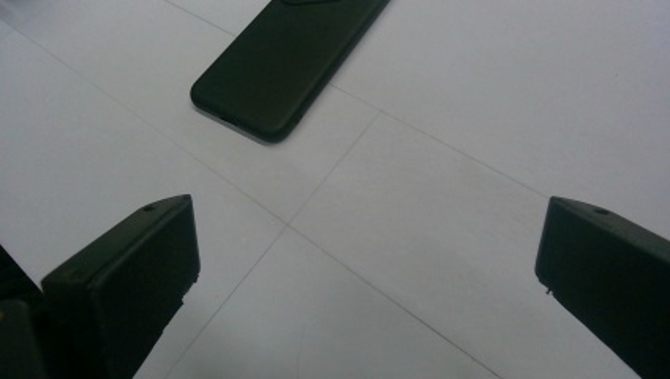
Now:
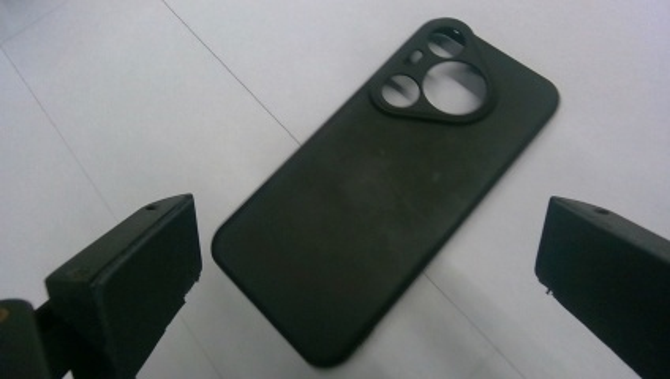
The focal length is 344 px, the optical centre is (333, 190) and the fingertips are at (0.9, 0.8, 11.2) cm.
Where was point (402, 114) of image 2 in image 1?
[299, 2]
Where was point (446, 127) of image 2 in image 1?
[326, 4]
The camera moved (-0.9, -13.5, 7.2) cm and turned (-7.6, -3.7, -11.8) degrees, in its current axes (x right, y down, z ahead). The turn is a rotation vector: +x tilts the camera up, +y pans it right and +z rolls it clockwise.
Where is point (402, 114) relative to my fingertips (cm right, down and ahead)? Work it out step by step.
Match in image 1: (299, 2)
Lens distortion: small
Corrected for the turn = (299, 2) rotated by (7.6, 3.7, 11.8) degrees = (367, -63)
Disparity in y = -63 - 114 = -177 px
Pixels from centre = -63 - 190 = -253 px
Depth = (focal length * move down - pixels from centre * move ahead) / disparity = (344 * (-13.5) - (-253) * 7.2) / (-177) = (-4644 - (-1821.6)) / (-177) = -2822.4 / (-177) = 15.9 cm
Right of the camera = (x - centre x) * depth / focal length = (402 - 333) * 15.9 / 344 = 3.2 cm
Down from the camera = (y - centre y) * depth / focal length = (114 - 190) * 15.9 / 344 = -3.5 cm
From the fingertips = (right, down, depth) - fingertips = (3.2, -3.5, 15.9) - (0.9, 0.8, 11.2) = (2.3, -4.3, 4.7) cm
Between the fingers? no
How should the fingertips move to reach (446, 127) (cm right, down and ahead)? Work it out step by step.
Match in image 1: (326, 4)
Lens distortion: small
Corrected for the turn = (326, 4) rotated by (7.6, 3.7, 11.8) degrees = (395, -55)
Disparity in y = -55 - 127 = -182 px
Pixels from centre = -55 - 190 = -245 px
Depth = (focal length * move down - pixels from centre * move ahead) / disparity = (344 * (-13.5) - (-245) * 7.2) / (-182) = (-4644 - (-1764)) / (-182) = -2880 / (-182) = 15.8 cm
Right of the camera = (x - centre x) * depth / focal length = (446 - 333) * 15.8 / 344 = 5.2 cm
Down from the camera = (y - centre y) * depth / focal length = (127 - 190) * 15.8 / 344 = -2.9 cm
From the fingertips = (right, down, depth) - fingertips = (5.2, -2.9, 15.8) - (0.9, 0.8, 11.2) = (4.3, -3.7, 4.6) cm
Between the fingers? no
